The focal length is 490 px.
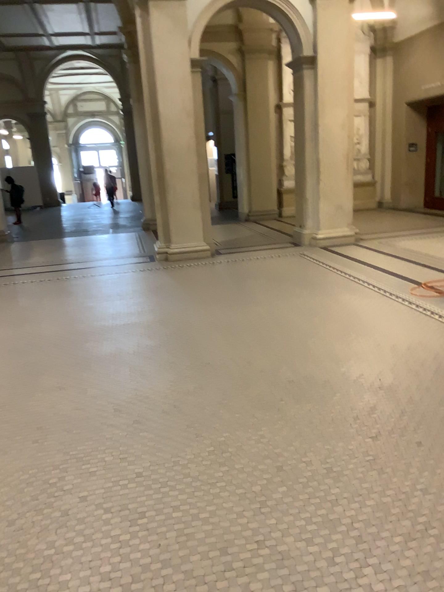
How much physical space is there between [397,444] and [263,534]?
999 mm

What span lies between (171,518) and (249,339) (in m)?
2.32

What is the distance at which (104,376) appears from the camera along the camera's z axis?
3777mm

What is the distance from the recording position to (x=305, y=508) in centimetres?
221

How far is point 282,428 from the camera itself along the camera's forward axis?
2.91m

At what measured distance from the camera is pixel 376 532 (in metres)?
2.06

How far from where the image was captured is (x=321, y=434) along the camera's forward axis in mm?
2811

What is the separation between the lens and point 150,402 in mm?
3328

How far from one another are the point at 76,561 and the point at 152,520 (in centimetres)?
35

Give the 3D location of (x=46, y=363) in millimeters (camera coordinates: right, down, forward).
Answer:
(-1463, 616, 4109)

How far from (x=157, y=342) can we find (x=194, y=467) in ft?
6.54

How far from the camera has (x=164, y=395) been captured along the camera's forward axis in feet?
11.2

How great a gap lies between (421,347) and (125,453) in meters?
2.54

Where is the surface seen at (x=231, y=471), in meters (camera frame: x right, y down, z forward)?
(0.05, 0.93, 2.51)

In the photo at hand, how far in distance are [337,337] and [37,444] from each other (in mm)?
2595

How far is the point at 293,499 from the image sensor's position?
228 cm

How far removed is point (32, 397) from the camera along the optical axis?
3.49m

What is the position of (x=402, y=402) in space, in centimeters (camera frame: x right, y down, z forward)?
(115, 72, 312)
